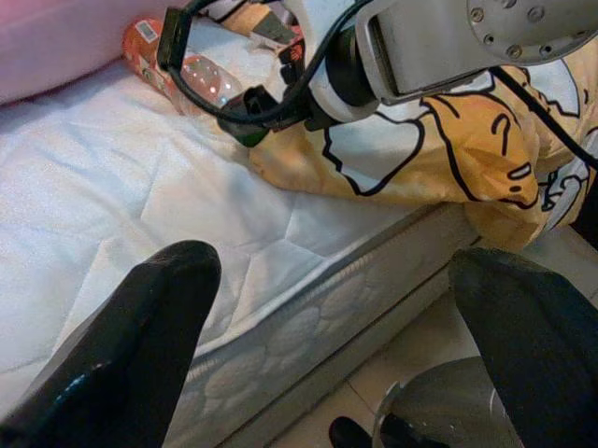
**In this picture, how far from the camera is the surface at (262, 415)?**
19.1 in.

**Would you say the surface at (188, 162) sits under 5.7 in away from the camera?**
No.

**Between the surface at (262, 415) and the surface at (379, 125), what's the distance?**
14.9 in.

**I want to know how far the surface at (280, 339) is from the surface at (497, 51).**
11.4 in.

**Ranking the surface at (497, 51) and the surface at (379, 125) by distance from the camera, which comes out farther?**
The surface at (379, 125).

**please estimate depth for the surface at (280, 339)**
14.2 in.

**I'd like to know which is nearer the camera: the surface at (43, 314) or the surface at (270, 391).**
The surface at (43, 314).

